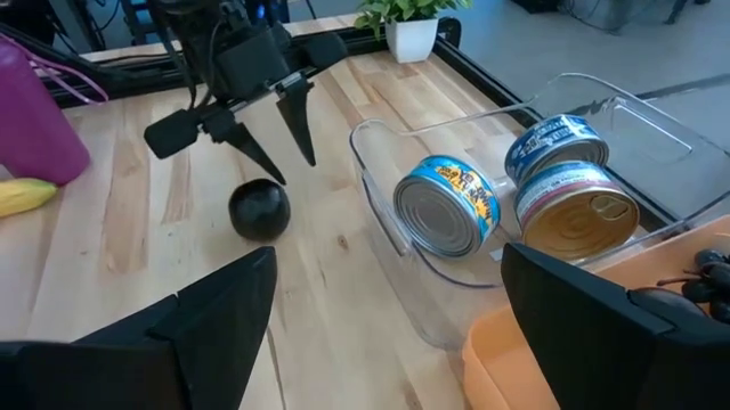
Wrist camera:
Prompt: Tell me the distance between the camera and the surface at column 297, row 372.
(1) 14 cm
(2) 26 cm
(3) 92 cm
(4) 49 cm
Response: (2)

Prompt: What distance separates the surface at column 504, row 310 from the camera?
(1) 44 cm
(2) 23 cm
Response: (2)

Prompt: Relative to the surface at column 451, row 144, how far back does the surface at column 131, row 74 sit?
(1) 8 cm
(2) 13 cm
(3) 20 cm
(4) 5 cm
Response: (1)

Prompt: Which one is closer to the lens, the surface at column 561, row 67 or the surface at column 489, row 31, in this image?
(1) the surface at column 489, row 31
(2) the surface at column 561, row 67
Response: (2)

